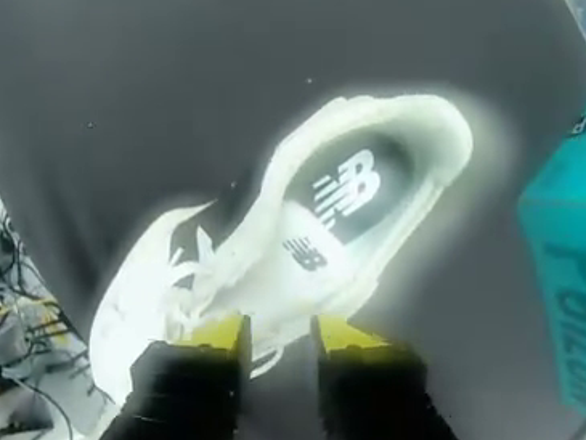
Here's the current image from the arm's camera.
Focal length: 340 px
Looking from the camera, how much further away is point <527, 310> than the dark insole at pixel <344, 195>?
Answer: Roughly 4.0 inches.
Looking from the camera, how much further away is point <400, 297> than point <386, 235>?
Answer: Roughly 3.5 inches.
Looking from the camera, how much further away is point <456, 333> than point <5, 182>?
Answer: Roughly 3.4 inches.
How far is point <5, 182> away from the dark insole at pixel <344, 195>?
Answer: 10.8 inches or so.
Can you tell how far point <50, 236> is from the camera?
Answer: I'd say 8.7 inches.
